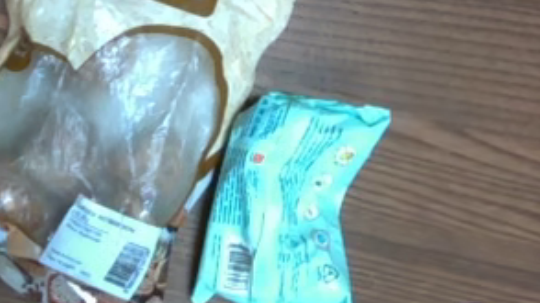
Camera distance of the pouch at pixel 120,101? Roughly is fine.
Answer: 27cm
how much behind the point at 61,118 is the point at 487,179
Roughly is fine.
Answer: 12cm
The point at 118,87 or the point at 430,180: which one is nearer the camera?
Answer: the point at 118,87
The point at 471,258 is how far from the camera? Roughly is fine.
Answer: 38cm
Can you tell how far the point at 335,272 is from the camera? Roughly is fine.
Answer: 31cm
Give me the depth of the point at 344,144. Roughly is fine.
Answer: 31cm
